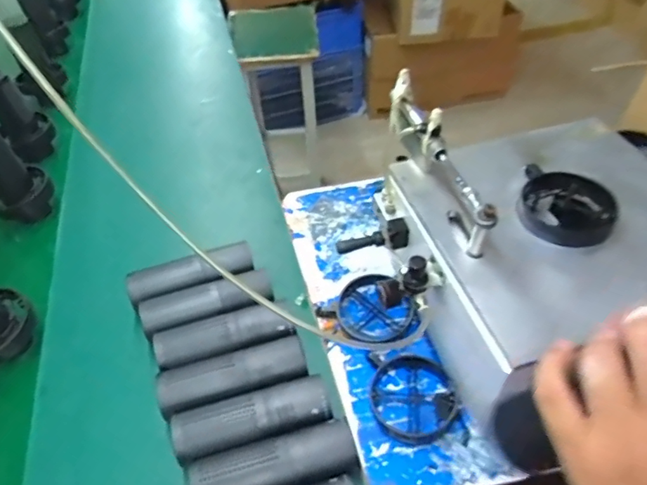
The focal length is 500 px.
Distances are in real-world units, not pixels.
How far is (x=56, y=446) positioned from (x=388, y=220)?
1.569 feet

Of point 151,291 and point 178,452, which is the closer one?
point 178,452

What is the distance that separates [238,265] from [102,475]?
0.991 feet

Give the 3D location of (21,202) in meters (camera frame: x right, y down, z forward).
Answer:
(-0.471, -0.062, 0.792)

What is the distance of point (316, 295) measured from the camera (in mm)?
709

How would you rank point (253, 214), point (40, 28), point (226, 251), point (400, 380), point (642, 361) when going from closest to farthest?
point (642, 361) < point (400, 380) < point (226, 251) < point (253, 214) < point (40, 28)

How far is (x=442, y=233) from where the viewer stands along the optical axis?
560 millimetres

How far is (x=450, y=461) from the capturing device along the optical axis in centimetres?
54.1

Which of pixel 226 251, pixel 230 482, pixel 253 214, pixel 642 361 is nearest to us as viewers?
pixel 642 361

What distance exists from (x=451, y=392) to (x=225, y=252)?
13.45 inches

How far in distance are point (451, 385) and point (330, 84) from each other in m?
1.72

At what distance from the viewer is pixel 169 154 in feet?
3.38

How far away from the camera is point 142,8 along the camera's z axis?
149.5 cm

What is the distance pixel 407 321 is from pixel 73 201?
0.60 metres

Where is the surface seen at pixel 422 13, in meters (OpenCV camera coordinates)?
(0.351, -0.810, 1.785)

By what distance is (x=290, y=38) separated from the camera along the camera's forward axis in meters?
1.50

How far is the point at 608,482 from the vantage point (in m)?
0.23

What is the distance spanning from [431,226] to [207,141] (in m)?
0.55

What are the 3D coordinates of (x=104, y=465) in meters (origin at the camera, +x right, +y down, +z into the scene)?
(-0.267, 0.271, 0.615)

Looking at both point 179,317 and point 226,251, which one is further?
point 226,251

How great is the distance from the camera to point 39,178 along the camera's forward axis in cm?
82.7

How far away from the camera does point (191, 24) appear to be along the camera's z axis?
1.41 meters
